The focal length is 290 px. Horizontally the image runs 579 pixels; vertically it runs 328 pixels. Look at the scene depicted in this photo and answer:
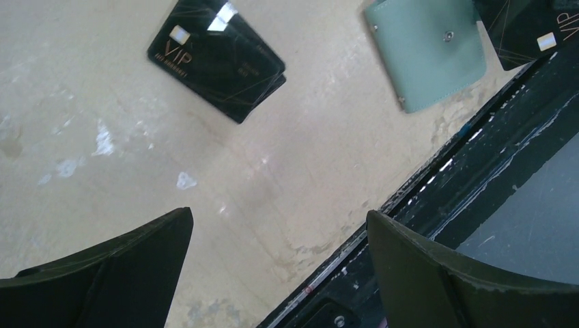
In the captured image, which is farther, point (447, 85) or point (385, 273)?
point (447, 85)

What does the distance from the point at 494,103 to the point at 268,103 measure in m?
0.249

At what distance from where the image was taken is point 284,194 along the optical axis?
29.3 cm

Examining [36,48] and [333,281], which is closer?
[36,48]

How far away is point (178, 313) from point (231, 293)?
0.194ft

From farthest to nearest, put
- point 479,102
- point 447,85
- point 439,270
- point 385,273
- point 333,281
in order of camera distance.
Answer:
1. point 333,281
2. point 479,102
3. point 447,85
4. point 385,273
5. point 439,270

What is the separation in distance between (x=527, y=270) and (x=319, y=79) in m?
0.434

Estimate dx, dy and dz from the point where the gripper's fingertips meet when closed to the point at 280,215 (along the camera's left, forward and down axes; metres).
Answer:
(0.006, 0.152, 0.026)

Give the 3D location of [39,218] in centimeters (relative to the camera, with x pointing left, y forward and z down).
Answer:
(21.2, 24.2, 4.3)

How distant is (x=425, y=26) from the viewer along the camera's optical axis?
9.59 inches

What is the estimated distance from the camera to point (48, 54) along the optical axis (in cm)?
20.4

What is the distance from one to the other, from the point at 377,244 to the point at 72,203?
251 mm

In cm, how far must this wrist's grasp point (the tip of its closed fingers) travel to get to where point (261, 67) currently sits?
13.5

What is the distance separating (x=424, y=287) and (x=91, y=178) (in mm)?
259

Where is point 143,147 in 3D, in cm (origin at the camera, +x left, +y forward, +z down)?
(12.5, 24.3, -1.5)

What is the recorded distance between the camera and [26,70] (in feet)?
0.669

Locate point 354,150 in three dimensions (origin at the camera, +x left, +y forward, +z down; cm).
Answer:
(-6.0, 29.5, -1.6)

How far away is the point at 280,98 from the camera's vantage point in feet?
0.842

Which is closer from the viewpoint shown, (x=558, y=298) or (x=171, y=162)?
(x=558, y=298)

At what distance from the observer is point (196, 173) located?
26.2 cm

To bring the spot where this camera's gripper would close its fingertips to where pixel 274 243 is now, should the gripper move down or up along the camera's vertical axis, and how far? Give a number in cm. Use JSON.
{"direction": "down", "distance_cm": 5.7}

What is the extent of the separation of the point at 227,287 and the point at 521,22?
0.342m

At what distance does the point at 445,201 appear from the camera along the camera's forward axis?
13.57 inches

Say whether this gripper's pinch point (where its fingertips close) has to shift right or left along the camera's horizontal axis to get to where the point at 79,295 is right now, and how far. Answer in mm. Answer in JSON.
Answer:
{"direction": "left", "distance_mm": 43}

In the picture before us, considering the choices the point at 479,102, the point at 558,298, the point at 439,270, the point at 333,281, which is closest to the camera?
the point at 558,298

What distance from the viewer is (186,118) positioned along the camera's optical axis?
0.243 metres

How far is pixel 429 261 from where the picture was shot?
83 mm
